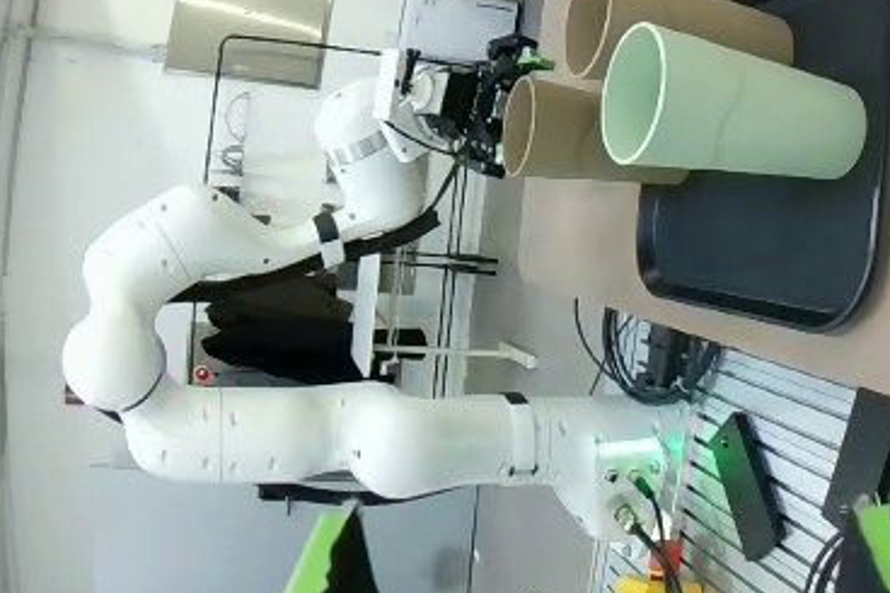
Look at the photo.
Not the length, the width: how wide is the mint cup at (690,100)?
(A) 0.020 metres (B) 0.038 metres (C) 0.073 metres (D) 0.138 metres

C

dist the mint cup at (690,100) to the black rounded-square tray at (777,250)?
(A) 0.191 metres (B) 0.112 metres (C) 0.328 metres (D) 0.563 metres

A

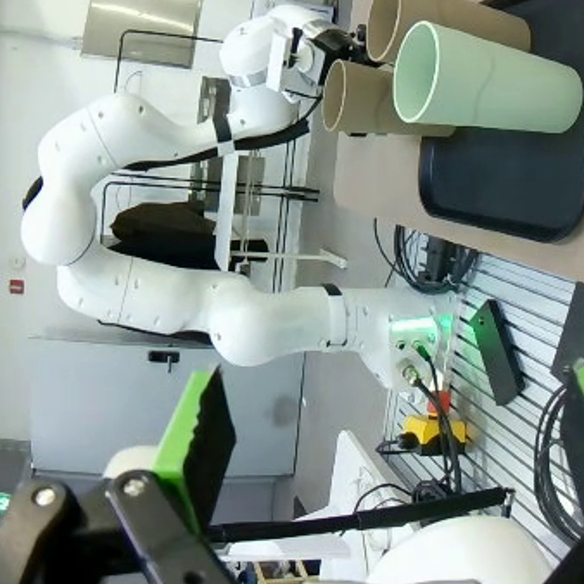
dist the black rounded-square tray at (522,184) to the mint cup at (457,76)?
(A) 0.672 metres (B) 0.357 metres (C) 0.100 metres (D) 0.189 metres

D

